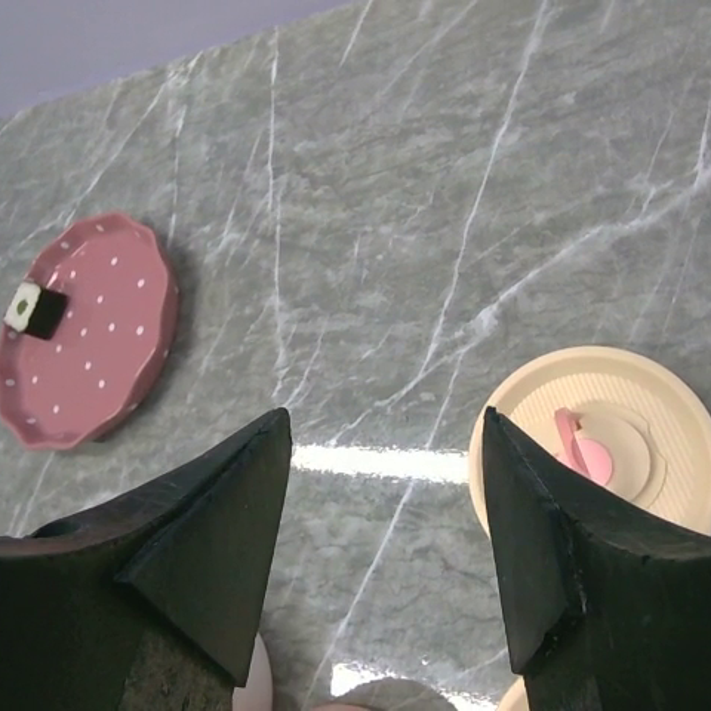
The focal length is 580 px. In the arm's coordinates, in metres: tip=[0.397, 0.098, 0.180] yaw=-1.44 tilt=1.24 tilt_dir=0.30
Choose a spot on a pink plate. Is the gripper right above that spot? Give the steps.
Pink plate: pixel (64, 388)
Going straight down, the gripper lands at: (543, 488)
Error right in the image ≈ -0.369 m
Error up in the image ≈ 0.090 m
Image right, in the arm's axes = (cos(yaw), sin(yaw)) = (cos(-1.44), sin(-1.44)) = (0.130, -0.991)
Image up, in the arm's axes = (-sin(yaw), cos(yaw)) = (0.991, 0.130)
Move = error right × image right + error up × image up = -0.369 × (0.130, -0.991) + 0.090 × (0.991, 0.130) = (0.041, 0.377) m
New position = tip + move = (0.397, 0.098) + (0.041, 0.377) = (0.438, 0.475) m
Length of the move = √(0.041² + 0.377²) = 0.379 m
Lined up (within 0.02 m)? 0.379 ≥ 0.02, so no
